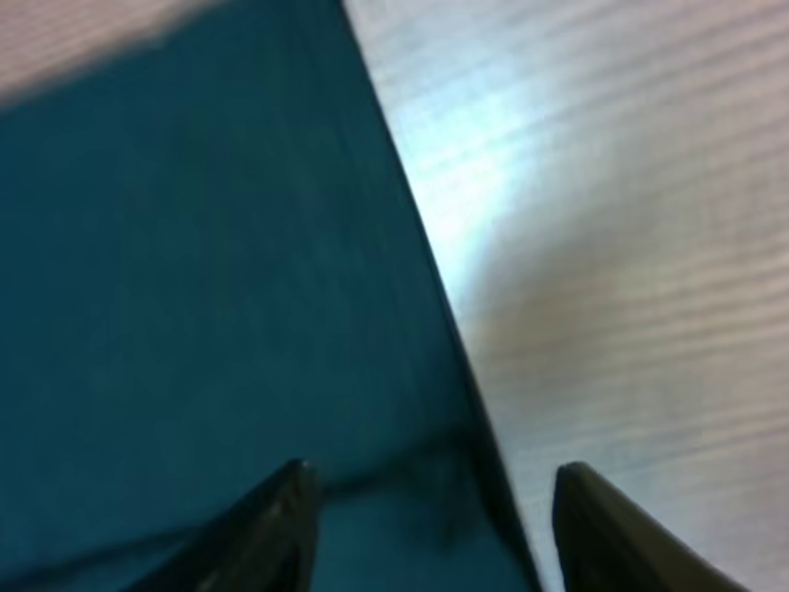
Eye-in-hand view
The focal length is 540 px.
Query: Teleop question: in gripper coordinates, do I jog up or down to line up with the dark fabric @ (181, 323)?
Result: down
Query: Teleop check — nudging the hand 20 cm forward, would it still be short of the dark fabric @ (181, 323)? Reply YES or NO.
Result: NO
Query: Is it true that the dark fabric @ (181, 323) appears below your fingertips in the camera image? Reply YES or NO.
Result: NO
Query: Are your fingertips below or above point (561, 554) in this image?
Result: above
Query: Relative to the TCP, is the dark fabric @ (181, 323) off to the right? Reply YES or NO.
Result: NO
